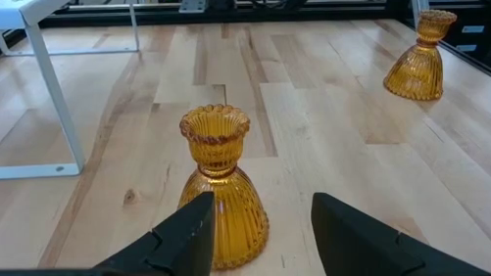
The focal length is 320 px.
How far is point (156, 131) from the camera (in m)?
0.33
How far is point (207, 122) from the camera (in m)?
0.18
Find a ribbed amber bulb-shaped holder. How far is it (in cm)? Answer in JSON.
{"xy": [215, 125], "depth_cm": 18.0}
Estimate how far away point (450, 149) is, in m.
0.30
